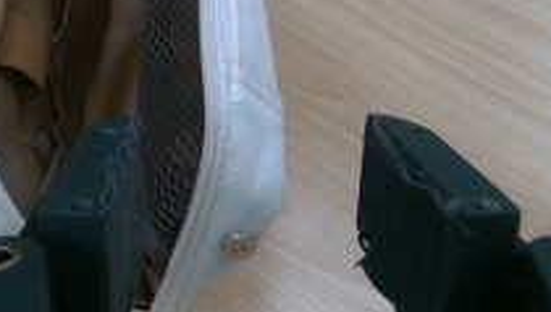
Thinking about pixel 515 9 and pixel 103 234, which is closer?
pixel 103 234

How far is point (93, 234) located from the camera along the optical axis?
6.7cm

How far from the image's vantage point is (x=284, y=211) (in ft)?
0.82

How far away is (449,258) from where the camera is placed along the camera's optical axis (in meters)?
0.08

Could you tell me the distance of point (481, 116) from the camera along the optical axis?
27.6 centimetres

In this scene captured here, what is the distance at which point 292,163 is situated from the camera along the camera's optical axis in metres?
0.26

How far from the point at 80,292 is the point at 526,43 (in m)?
0.28

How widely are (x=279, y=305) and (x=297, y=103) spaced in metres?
0.10

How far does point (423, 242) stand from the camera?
3.21 inches

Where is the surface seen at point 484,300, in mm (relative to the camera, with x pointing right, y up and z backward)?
(27, -19, -79)

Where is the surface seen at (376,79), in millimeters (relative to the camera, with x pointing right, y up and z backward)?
(48, 38, -285)

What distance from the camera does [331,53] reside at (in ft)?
0.96

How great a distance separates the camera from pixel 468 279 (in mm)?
77

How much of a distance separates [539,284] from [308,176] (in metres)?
0.19

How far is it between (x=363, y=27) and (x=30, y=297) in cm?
26.8

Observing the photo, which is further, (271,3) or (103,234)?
(271,3)

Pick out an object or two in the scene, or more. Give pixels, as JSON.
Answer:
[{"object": "pouch", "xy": [229, 74]}]

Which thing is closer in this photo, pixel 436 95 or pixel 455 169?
pixel 455 169
